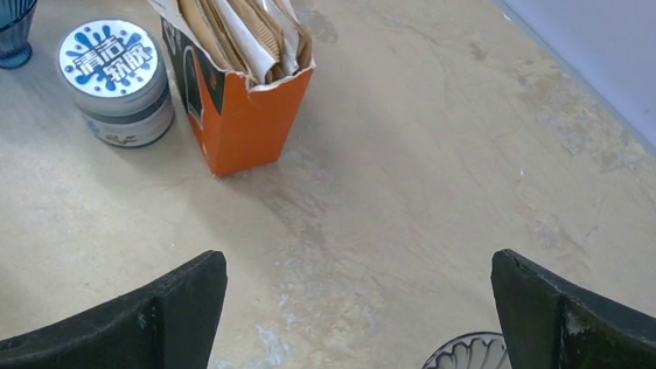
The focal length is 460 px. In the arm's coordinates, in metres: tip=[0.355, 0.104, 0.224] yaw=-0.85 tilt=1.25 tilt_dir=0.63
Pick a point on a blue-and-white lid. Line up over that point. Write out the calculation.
Blue-and-white lid: at (114, 82)
Where the gripper would land: (285, 324)
Gap right in the image ~ -0.125 m
Gap up in the image ~ 0.141 m
Image right, in the arm's axes = (cos(yaw), sin(yaw)) = (cos(-0.85), sin(-0.85)) = (0.660, -0.751)
Image up, in the arm's axes = (-sin(yaw), cos(yaw)) = (0.751, 0.660)
Move = gap right * image right + gap up * image up = -0.125 * (0.660, -0.751) + 0.141 * (0.751, 0.660) = (0.023, 0.187) m
Goal = tip + move = (0.355, 0.104) + (0.023, 0.187) = (0.378, 0.291) m
Length of the move = sqrt(0.023**2 + 0.187**2) = 0.188 m
Lined up already (within 0.02 m)? 0.188 >= 0.02, so no
